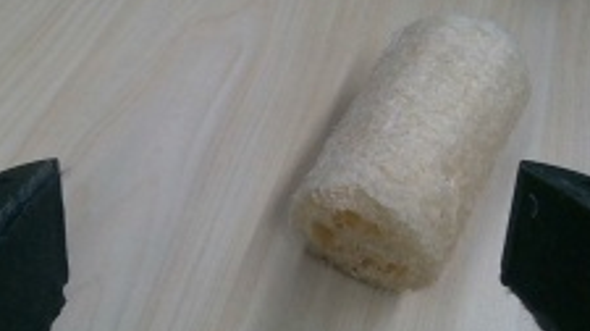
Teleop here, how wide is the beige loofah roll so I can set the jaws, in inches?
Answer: 1.8 inches.
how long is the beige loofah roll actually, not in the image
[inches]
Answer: 3.5 inches.
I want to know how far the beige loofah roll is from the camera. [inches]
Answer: 6.0 inches.
